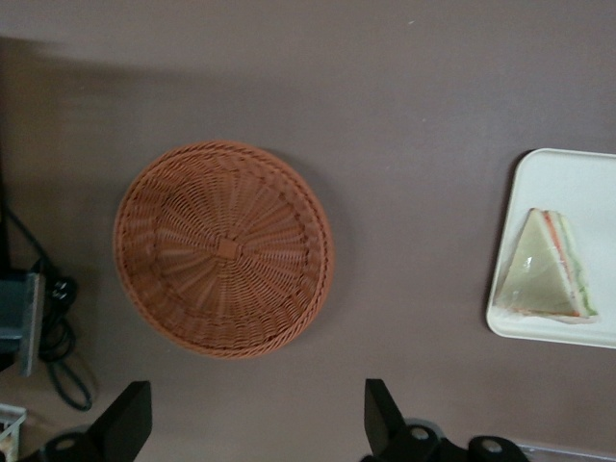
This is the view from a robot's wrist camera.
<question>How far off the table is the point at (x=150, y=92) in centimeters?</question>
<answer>It's 0.0 centimeters up.</answer>
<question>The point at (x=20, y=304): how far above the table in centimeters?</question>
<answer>Its height is 5.4 centimeters.</answer>
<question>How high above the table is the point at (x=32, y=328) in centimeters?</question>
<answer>Its height is 7.5 centimeters.</answer>
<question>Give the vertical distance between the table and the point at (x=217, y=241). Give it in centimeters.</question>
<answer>It's 1.6 centimeters up.</answer>
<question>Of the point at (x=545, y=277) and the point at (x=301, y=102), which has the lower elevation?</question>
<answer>It's the point at (x=301, y=102).</answer>
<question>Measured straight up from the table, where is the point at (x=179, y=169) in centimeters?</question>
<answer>Its height is 3.8 centimeters.</answer>
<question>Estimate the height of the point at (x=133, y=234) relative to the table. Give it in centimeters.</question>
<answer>It's 3.9 centimeters up.</answer>
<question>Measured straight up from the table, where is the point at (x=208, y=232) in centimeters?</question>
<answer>It's 1.7 centimeters up.</answer>
